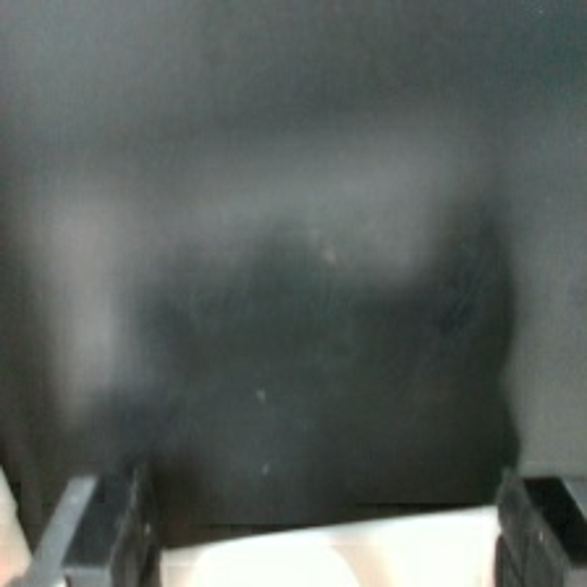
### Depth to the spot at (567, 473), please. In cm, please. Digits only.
10.3

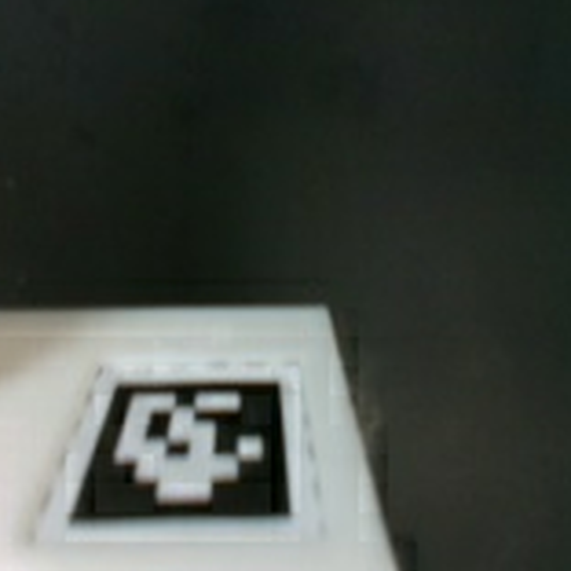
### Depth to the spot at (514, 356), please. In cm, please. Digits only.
14.7

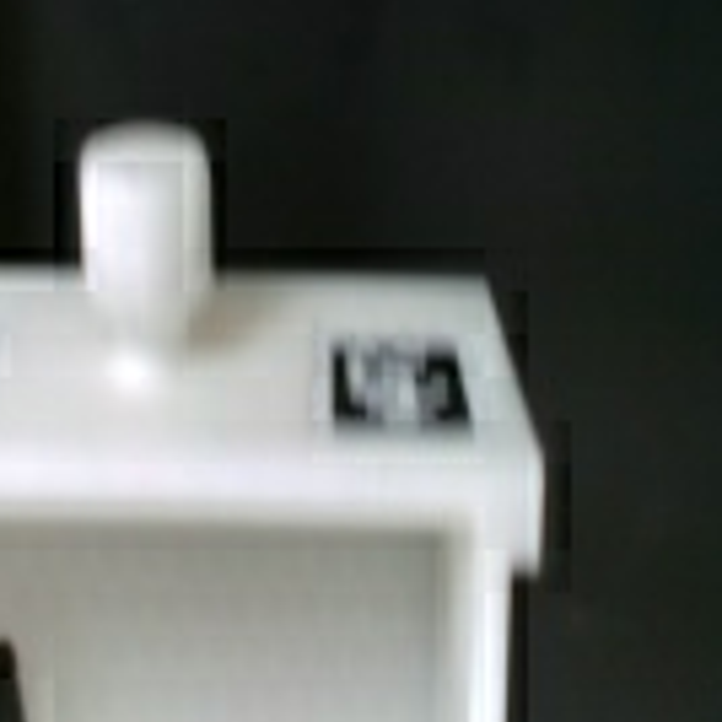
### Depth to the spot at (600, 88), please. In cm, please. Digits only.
19.6

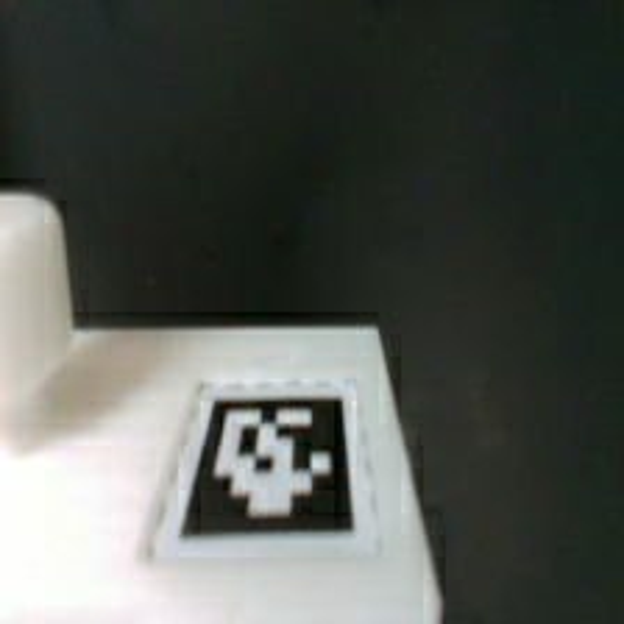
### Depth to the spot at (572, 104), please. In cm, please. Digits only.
11.9

